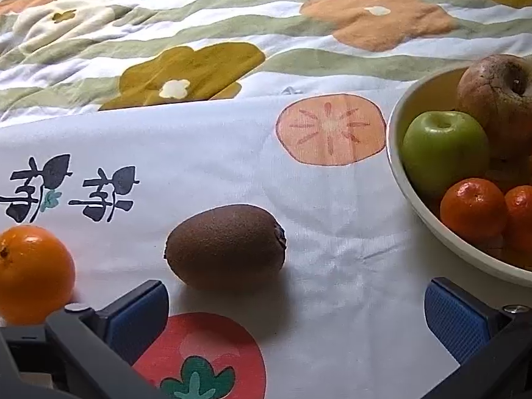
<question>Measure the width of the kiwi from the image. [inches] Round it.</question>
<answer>2 in</answer>
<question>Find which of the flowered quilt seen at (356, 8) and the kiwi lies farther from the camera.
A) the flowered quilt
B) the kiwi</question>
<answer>A)</answer>
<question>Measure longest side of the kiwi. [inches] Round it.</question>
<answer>3 in</answer>
